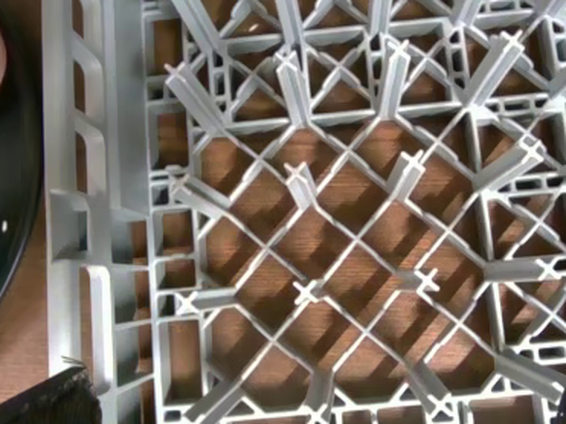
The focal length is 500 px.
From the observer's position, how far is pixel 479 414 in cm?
28.0

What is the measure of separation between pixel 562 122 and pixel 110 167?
261 millimetres

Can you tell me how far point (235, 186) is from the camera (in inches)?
12.71

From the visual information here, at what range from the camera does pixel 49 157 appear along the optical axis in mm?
229

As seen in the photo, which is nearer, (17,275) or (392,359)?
(392,359)

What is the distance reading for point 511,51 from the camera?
225mm

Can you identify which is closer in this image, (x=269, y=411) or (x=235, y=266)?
(x=269, y=411)

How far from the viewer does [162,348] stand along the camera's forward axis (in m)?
0.301

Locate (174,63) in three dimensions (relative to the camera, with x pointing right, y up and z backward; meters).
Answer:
(-0.070, 0.098, -0.335)

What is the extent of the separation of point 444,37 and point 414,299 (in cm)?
16.4

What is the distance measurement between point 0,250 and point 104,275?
0.119 m

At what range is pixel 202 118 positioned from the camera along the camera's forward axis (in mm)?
287

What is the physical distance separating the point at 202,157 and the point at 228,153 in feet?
0.056

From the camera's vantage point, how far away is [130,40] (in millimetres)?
309

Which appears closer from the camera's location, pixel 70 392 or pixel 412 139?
pixel 70 392

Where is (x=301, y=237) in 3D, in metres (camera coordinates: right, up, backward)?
(0.012, -0.016, -0.312)

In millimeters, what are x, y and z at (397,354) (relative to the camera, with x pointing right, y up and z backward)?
(67, -83, -283)

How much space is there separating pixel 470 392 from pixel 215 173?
204 mm

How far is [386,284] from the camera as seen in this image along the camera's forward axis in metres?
0.302

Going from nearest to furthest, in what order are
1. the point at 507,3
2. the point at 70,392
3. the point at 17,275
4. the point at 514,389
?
1. the point at 70,392
2. the point at 514,389
3. the point at 507,3
4. the point at 17,275

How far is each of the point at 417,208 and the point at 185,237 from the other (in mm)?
145

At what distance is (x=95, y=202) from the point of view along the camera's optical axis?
0.254 metres

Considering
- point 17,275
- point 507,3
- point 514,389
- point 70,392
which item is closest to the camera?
point 70,392
